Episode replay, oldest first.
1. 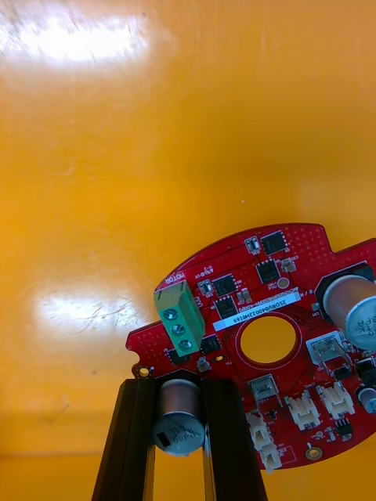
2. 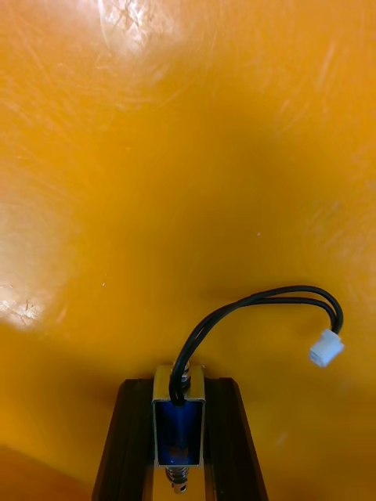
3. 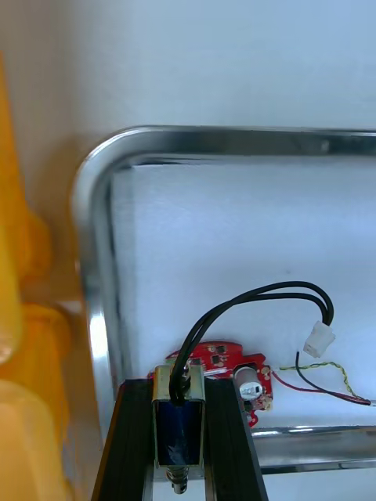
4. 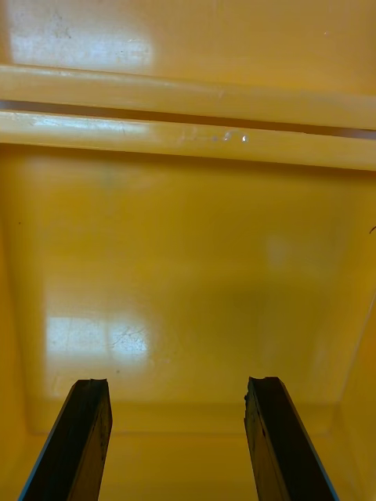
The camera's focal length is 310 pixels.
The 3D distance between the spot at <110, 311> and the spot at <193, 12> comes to 0.22 metres.
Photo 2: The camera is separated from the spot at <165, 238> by 0.08 metres.
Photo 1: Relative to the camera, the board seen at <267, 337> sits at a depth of 0.16 metres.
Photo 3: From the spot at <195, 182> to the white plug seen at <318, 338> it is 0.15 metres.
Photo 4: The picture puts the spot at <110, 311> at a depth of 0.25 metres.
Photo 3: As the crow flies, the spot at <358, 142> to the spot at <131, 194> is 0.11 metres.
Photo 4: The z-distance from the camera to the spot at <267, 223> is 0.23 metres.
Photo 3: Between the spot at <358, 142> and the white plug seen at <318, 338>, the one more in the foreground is the spot at <358, 142>.
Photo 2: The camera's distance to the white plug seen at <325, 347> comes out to 0.09 metres.
